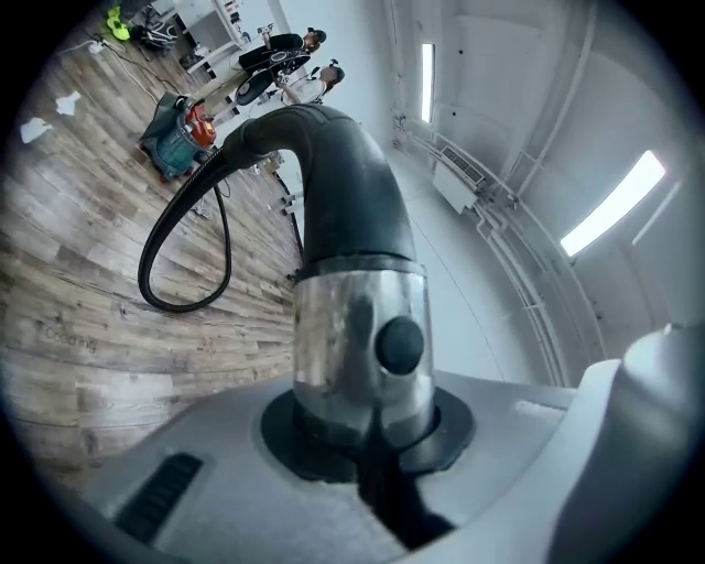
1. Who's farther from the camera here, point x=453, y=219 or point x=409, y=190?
point x=409, y=190
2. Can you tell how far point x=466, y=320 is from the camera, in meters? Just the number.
2.06
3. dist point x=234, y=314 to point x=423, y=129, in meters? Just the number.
4.08
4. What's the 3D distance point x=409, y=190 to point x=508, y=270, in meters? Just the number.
2.31
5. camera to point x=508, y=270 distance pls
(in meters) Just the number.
1.78
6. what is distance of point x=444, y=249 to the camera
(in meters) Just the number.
2.49
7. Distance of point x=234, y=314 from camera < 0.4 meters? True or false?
false
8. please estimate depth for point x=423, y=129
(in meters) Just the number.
2.50
